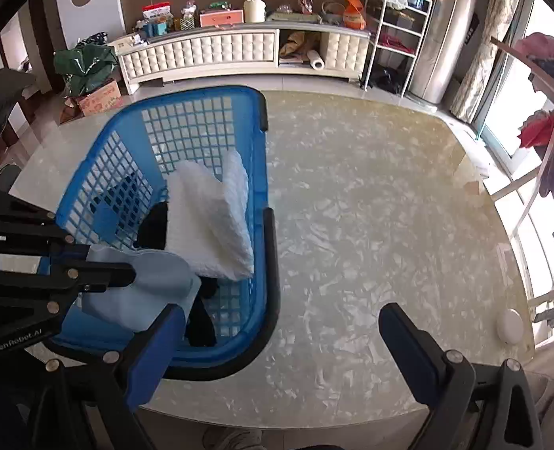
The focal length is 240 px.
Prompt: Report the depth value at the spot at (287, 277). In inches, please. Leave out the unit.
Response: 10.6

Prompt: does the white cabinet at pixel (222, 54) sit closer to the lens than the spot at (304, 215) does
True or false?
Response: false

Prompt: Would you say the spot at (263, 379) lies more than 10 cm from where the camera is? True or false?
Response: true

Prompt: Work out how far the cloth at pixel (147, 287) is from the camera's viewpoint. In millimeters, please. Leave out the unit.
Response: 129

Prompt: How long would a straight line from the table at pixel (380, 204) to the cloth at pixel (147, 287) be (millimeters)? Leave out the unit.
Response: 310

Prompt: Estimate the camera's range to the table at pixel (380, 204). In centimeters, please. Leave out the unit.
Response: 32.7

